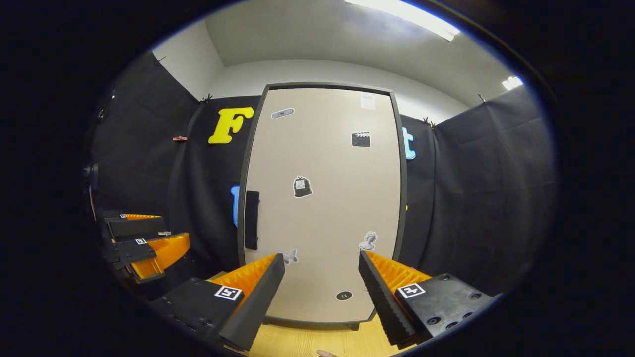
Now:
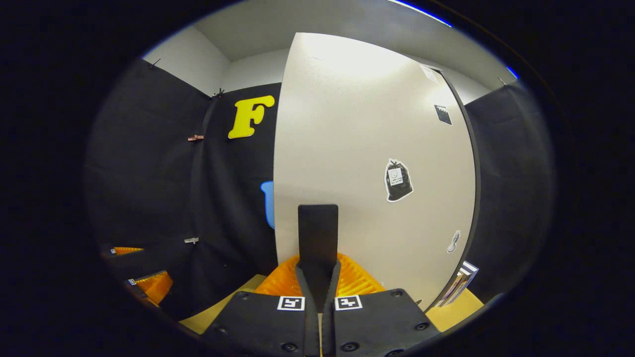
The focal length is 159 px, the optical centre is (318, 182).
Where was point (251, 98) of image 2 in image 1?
[234, 108]
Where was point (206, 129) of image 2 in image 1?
[190, 131]
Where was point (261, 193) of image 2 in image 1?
[230, 196]
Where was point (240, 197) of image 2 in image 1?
[211, 197]
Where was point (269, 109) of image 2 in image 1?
[247, 120]
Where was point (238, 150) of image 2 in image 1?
[215, 154]
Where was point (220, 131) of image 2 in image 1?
[202, 134]
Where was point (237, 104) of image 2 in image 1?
[220, 111]
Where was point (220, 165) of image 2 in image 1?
[198, 166]
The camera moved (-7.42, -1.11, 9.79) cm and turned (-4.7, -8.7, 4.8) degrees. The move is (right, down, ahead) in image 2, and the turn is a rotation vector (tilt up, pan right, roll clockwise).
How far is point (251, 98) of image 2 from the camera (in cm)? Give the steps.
Match in image 1: (234, 108)
Lens distortion: too large to triangulate
Estimated depth ≈ 76.7 cm
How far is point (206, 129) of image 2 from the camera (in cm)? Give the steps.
Match in image 1: (190, 131)
Lens distortion: too large to triangulate
Estimated depth ≈ 75.9 cm
